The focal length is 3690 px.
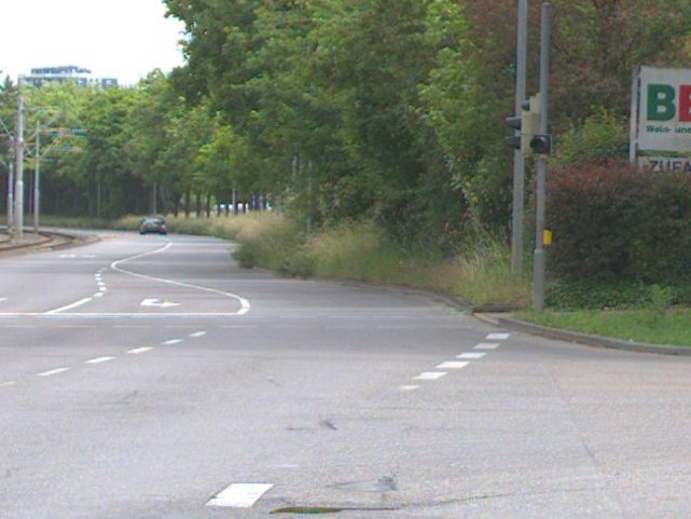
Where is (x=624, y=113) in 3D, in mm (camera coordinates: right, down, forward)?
(4240, -2204, 56099)

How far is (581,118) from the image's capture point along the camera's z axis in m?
58.7

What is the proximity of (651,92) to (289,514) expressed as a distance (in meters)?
41.3

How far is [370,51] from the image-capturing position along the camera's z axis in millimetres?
71345

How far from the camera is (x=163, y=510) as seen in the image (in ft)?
59.8

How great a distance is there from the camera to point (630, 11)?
5858cm

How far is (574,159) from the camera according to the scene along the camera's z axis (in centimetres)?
5122

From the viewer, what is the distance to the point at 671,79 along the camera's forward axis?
55.1 metres

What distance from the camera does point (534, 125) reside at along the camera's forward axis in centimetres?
5905

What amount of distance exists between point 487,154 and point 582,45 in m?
11.5

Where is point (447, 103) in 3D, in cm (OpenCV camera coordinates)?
(181, -275, 6534)

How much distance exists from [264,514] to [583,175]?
120ft

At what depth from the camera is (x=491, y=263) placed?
65.3 meters

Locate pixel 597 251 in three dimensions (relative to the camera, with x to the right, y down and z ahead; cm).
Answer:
(365, -11, 5334)

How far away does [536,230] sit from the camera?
62287 mm
